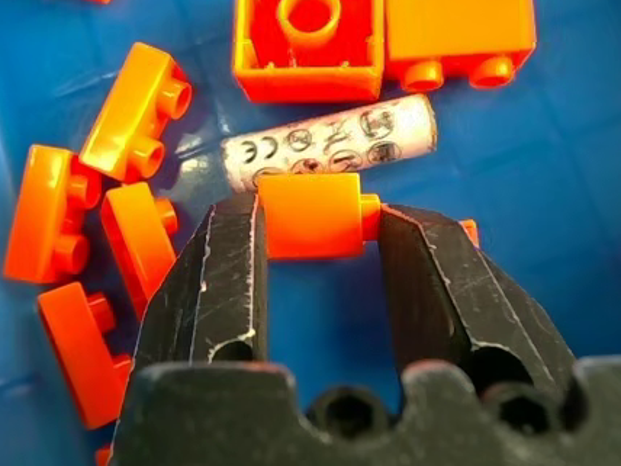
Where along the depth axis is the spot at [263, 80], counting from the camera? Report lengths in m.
It's roughly 0.119 meters from the lens.
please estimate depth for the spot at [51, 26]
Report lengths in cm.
Close to 14.3 centimeters.
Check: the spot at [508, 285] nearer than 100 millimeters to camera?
yes
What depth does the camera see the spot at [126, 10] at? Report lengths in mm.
I'd estimate 142 millimeters.
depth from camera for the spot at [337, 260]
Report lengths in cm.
The depth is 13.1 centimeters.
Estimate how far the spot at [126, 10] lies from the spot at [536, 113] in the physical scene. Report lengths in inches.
Roughly 4.1 inches in a straight line.
